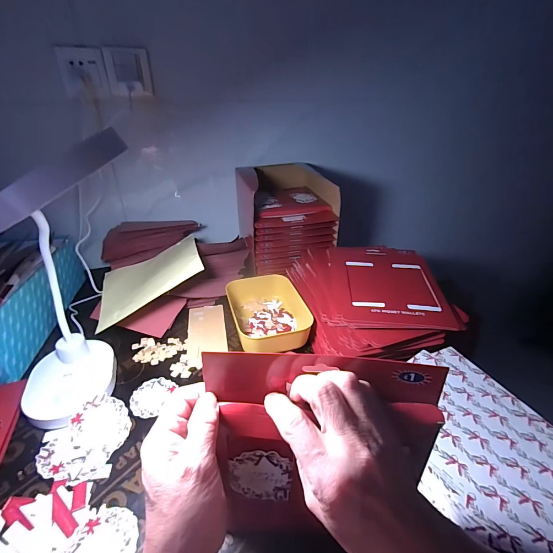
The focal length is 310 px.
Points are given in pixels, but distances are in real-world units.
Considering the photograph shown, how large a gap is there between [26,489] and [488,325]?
1920mm

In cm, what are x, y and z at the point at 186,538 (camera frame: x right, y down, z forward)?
(-5.7, 16.6, 19.5)

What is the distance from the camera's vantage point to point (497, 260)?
145.6 centimetres

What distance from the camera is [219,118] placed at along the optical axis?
804 mm

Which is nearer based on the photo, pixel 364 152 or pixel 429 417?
pixel 429 417

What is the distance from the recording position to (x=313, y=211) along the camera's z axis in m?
0.73

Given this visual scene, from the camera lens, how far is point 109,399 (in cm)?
44.9

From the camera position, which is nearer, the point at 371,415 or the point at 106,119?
the point at 371,415

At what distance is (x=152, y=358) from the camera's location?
0.54 meters

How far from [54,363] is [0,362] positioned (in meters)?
0.07

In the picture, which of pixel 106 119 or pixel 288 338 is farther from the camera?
pixel 106 119

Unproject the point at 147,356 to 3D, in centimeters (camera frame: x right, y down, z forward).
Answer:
(-22.9, 14.3, 54.7)

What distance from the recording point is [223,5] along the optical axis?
704mm

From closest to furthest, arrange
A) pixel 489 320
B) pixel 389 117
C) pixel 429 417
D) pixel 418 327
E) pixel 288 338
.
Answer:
pixel 429 417
pixel 418 327
pixel 288 338
pixel 389 117
pixel 489 320

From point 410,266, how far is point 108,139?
730mm

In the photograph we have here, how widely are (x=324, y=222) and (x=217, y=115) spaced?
403 mm

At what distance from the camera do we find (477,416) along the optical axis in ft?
1.34

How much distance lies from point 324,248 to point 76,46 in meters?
0.66

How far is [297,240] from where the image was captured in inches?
29.03

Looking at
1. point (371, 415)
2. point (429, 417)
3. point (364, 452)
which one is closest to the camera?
point (364, 452)

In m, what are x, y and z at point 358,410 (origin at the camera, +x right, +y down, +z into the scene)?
(0.057, 0.093, 0.212)

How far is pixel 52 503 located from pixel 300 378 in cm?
34.3

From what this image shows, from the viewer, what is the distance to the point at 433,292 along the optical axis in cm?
57.6
